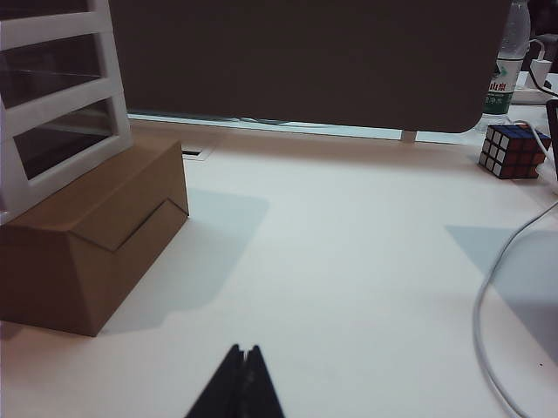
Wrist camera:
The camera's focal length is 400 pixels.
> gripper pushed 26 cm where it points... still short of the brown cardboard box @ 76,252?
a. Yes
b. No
b
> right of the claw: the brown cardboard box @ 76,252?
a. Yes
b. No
b
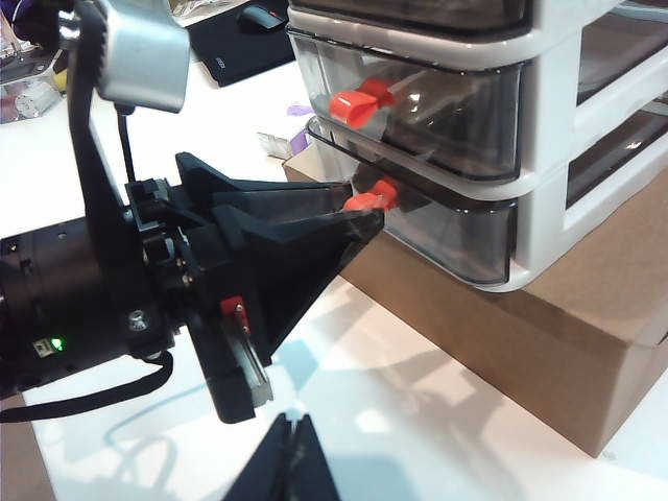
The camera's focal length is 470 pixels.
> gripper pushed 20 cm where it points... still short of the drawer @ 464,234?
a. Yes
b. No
b
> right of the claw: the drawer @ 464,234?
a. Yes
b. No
a
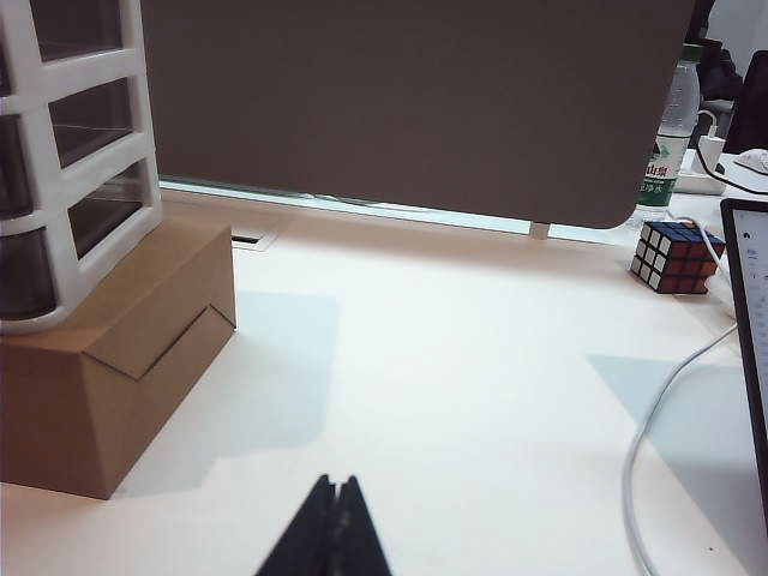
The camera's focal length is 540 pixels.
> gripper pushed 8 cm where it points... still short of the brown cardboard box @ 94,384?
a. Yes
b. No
a
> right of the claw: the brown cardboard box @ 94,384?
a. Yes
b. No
b
